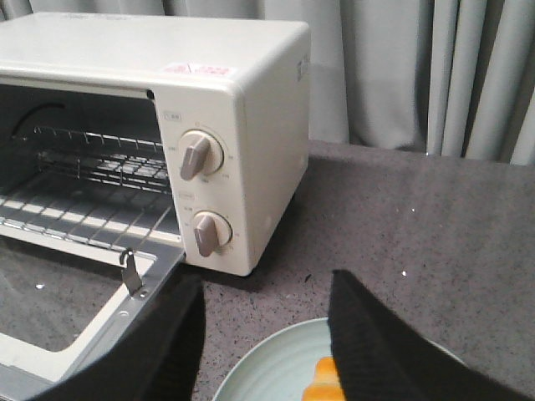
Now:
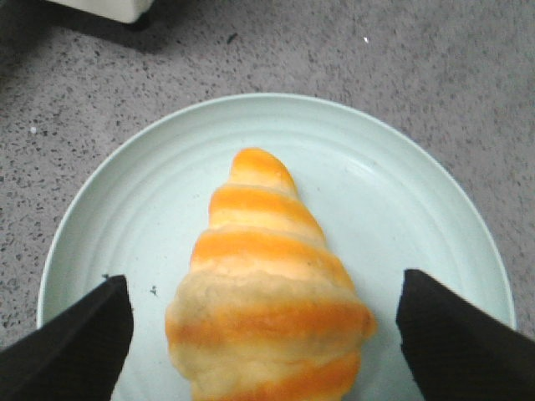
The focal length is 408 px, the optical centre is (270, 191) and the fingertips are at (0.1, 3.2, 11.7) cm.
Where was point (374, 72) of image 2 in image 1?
[413, 296]
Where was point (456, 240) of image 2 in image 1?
out of view
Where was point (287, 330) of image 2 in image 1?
out of view
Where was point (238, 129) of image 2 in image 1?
[317, 344]
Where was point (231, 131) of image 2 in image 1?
[312, 345]
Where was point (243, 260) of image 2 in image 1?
out of view
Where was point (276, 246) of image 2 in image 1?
out of view
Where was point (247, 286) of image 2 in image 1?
out of view
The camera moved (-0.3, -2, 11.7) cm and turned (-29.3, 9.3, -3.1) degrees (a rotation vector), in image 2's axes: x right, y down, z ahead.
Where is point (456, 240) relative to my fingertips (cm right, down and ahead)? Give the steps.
Match in image 1: out of view, so can't triangulate
Depth ≈ 21.1 cm
Right of the camera = (x - centre x) * depth / focal length = (456 - 270) * 21.1 / 408 = 9.6 cm
Down from the camera = (y - centre y) * depth / focal length = (240 - 191) * 21.1 / 408 = 2.5 cm
From the fingertips = (right, down, depth) - fingertips = (9.6, 2.5, 21.1) - (0.1, 3.2, 11.7) = (9.5, -0.7, 9.4) cm
If I closed now, would that point be between the fingertips? no
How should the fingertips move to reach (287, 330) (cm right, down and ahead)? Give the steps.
Match in image 1: out of view, so can't triangulate
Depth ≈ 14.6 cm
Right of the camera = (x - centre x) * depth / focal length = (287 - 270) * 14.6 / 408 = 0.6 cm
Down from the camera = (y - centre y) * depth / focal length = (330 - 191) * 14.6 / 408 = 5.0 cm
From the fingertips = (right, down, depth) - fingertips = (0.6, 5.0, 14.6) - (0.1, 3.2, 11.7) = (0.5, 1.8, 2.9) cm
If I closed now, would that point be between the fingertips? no
